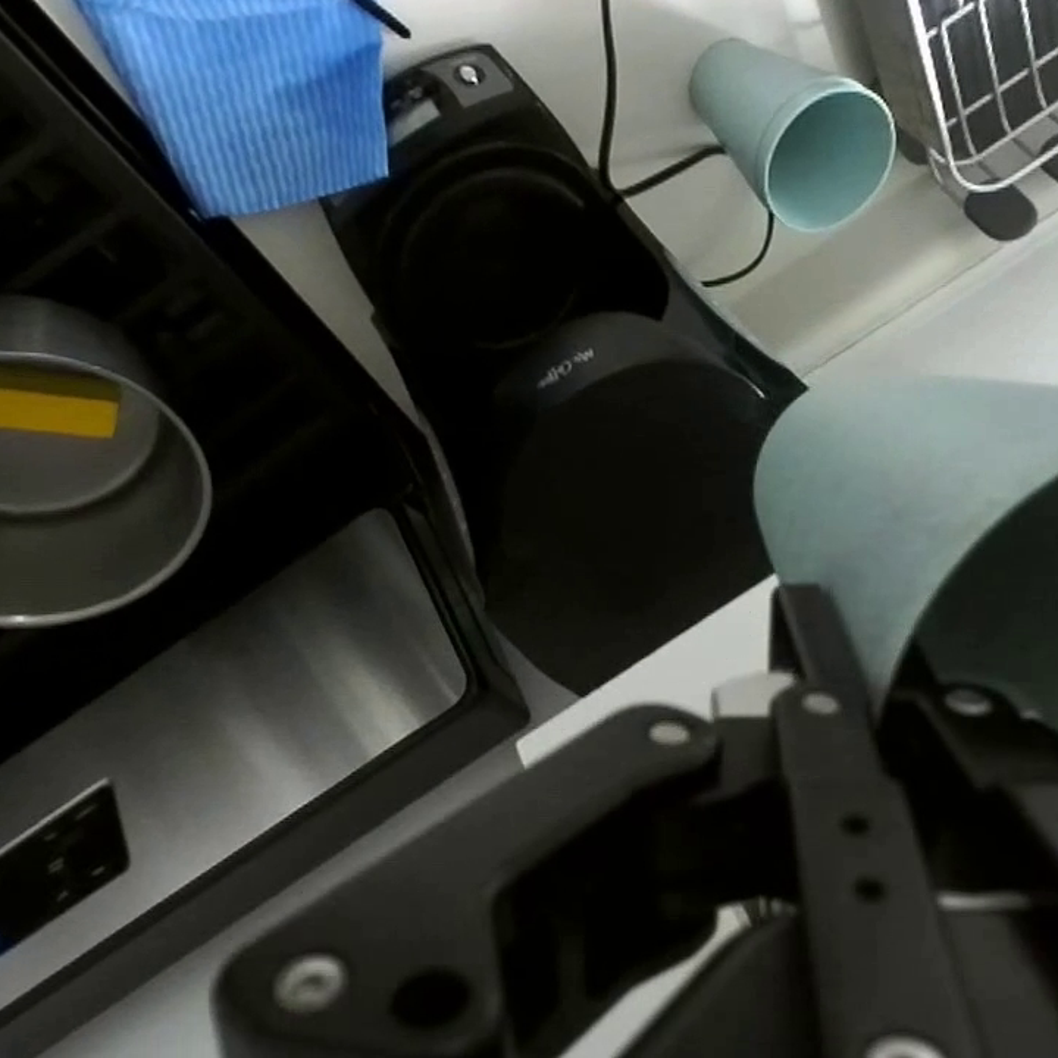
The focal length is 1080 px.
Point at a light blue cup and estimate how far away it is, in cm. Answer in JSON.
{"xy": [745, 85], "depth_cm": 66.9}
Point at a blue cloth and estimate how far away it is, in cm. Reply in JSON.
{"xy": [250, 71], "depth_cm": 61.5}
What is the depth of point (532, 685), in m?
0.682
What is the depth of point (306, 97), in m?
0.641
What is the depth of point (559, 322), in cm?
75.6
